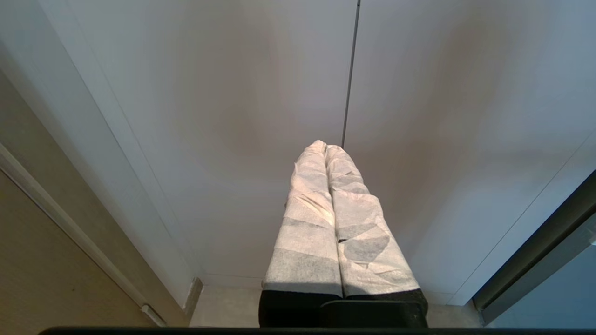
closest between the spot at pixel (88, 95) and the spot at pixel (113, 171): spot at pixel (88, 95)
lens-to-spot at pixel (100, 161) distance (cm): 70.3
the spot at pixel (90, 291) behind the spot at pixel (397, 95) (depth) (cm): 18.3
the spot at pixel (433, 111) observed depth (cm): 56.2
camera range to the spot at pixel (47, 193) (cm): 58.2
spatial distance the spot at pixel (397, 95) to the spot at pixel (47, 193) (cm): 68.6
